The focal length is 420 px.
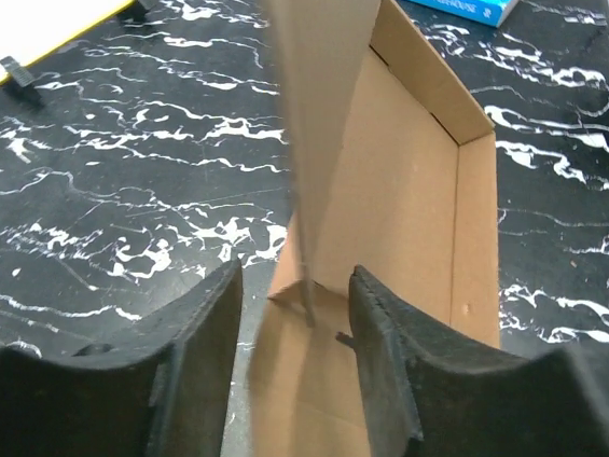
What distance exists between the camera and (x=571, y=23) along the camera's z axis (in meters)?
0.412

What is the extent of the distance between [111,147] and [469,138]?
0.933ft

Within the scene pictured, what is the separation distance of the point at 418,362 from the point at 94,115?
38.9cm

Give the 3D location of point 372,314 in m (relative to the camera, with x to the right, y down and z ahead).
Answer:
(0.016, 0.021, 0.103)

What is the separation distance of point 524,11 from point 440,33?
0.096 meters

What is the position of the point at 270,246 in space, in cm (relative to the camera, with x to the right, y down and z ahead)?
(-2.4, 1.2, 29.2)

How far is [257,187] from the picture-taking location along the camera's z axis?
0.321 m

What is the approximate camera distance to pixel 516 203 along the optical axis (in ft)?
0.989

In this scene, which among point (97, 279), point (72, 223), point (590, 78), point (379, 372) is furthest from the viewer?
point (590, 78)

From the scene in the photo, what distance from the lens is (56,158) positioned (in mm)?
347

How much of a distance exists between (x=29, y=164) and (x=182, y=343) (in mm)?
344

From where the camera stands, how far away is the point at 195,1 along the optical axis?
46.6cm

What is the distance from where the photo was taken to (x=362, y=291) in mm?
121

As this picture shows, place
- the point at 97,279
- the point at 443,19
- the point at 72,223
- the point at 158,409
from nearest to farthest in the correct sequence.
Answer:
1. the point at 158,409
2. the point at 97,279
3. the point at 72,223
4. the point at 443,19

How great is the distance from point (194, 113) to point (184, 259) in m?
0.145

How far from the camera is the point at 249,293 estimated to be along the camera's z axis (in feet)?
0.899

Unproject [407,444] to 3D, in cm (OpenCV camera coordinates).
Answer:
(1.8, 3.7, 7.2)

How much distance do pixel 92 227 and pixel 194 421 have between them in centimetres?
25.9

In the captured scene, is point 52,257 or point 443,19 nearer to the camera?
point 52,257

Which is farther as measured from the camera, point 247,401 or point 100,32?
point 100,32

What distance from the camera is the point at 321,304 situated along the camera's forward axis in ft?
0.540

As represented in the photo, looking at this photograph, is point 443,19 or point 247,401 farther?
point 443,19

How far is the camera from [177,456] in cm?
7.7
